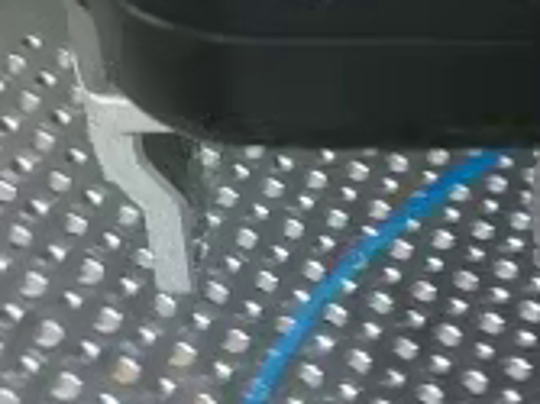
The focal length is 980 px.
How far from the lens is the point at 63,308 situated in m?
0.338

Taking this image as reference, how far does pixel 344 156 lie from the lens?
0.410 metres

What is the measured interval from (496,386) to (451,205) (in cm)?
8.3

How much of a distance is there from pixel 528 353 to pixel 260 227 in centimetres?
11.3

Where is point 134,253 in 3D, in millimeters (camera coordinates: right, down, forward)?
(-49, 19, 357)

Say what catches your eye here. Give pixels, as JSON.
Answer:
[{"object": "cable", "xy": [331, 289]}]

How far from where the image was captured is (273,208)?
38.4 cm

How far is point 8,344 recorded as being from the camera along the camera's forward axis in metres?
0.325

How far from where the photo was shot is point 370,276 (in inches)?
14.78

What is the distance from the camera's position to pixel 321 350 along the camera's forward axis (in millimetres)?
353

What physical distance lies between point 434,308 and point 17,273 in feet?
0.505

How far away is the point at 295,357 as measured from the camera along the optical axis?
0.347 m

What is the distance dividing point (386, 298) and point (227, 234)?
0.065 m

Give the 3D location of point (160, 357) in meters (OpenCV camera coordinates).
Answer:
(-0.037, 0.053, 0.335)

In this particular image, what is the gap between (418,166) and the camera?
0.416 metres
